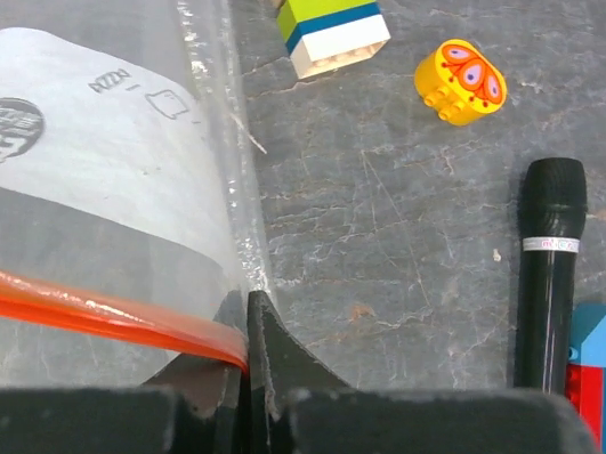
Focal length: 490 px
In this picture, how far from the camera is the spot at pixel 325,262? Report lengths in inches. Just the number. 14.2
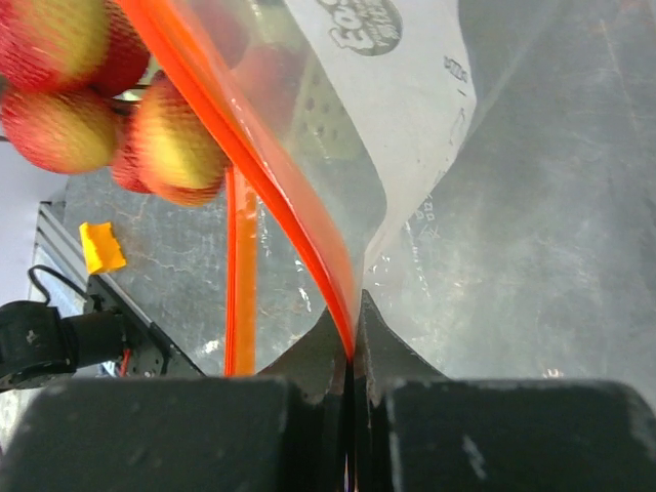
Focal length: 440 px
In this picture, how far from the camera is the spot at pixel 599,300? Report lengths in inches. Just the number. 9.2
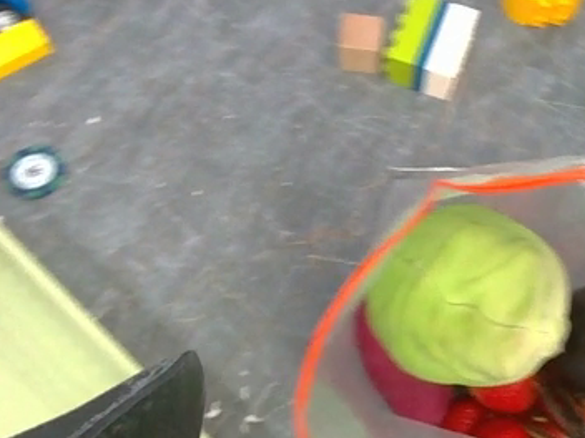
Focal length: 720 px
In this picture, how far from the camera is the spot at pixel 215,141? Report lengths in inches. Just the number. 21.4
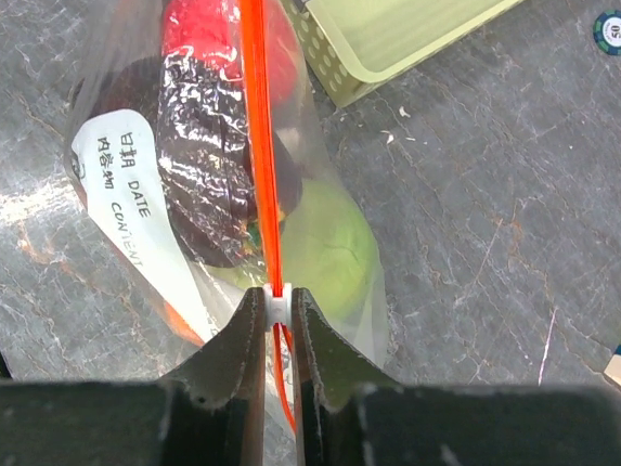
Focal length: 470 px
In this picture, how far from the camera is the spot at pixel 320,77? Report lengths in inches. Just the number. 14.1
